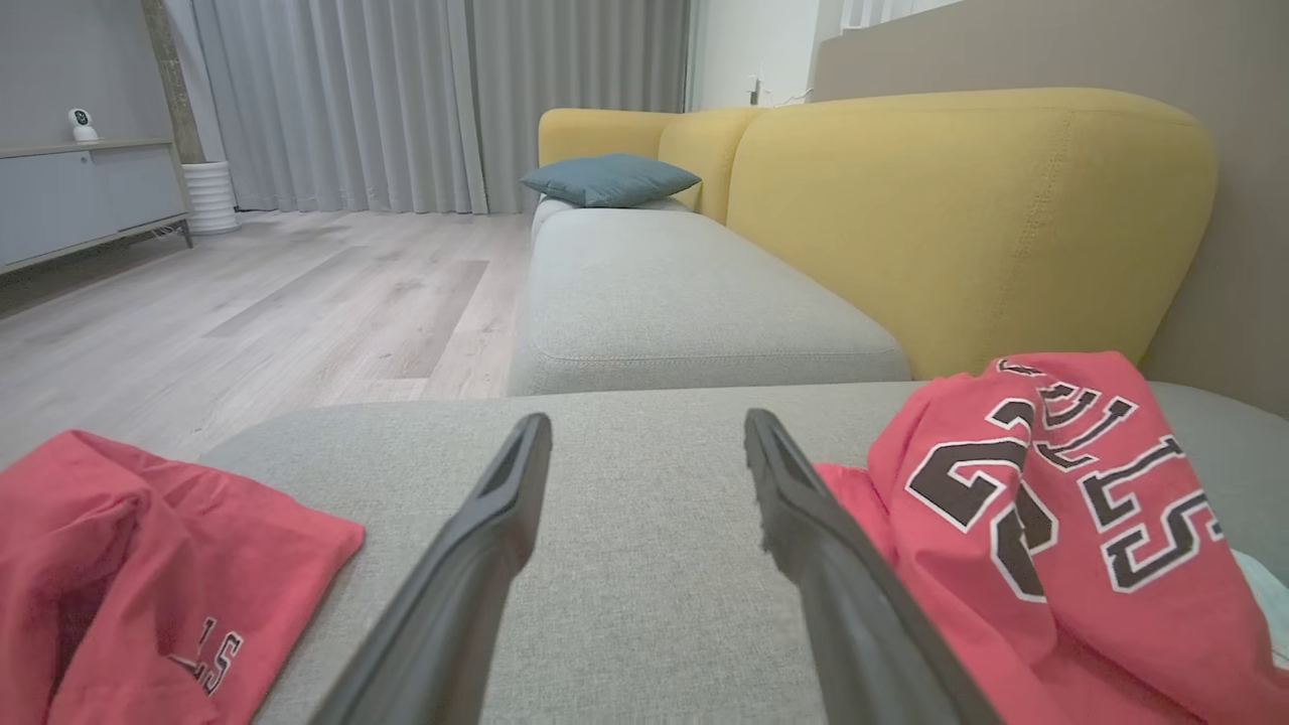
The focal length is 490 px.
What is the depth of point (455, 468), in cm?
34.2
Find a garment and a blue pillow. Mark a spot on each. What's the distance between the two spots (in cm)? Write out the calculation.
Garment: at (1085, 557), depth ≈ 22.6 cm
Blue pillow: at (619, 179), depth ≈ 163.9 cm
Difference across the image ≈ 82.2 cm
Depth difference = 163.9 - 22.6 = 141.3 cm
Total distance = √(difference across the image² + depth difference²) = √(82.2² + 141.3²) = 163.5 cm
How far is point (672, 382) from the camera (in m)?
0.63
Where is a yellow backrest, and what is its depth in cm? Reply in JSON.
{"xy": [991, 212], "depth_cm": 61.2}
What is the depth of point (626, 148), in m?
2.67
